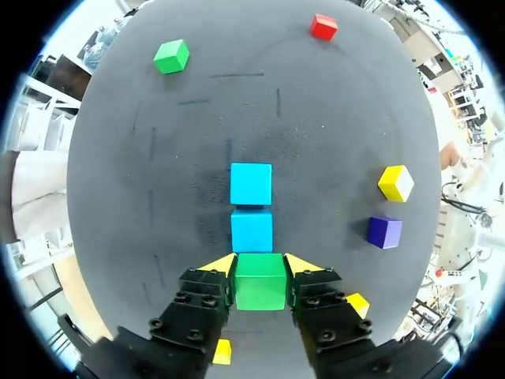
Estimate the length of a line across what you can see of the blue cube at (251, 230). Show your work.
True size: about 3.1 cm
Edges: (231, 230), (272, 230)
Size in pixels = 272 - 231 = 41 px
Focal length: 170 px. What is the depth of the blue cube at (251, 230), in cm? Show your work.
Depth = focal length * true size / size in pixels = 170 * 3.1 / 41 = 12.9 cm
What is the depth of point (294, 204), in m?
0.153
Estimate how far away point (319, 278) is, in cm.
7.1
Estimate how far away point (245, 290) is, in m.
0.087
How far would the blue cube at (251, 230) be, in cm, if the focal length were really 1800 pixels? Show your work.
Depth = focal length * true size / size in pixels = 1800 * 3.1 / 41 = 136.1 cm
